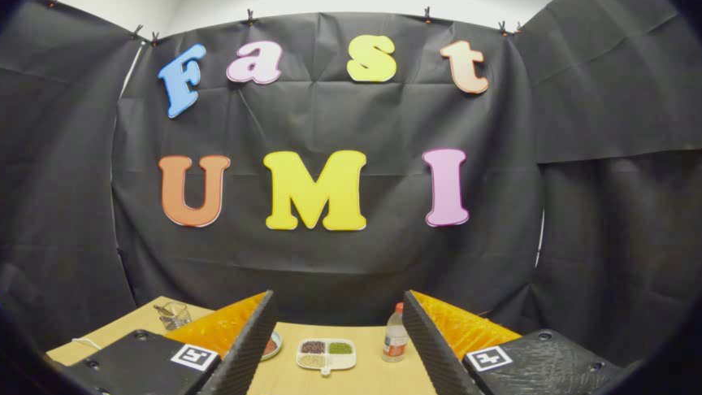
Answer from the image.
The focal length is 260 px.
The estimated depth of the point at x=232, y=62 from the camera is 86 centimeters.
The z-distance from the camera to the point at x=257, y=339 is 10 centimeters.
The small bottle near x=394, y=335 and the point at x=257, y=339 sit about 57 centimeters from each other.
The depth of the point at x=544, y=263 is 82 centimeters.
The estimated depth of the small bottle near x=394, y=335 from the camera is 55 centimeters.
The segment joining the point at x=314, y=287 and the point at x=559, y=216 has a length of 98 centimeters.
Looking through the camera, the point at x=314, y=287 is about 90 centimeters away.
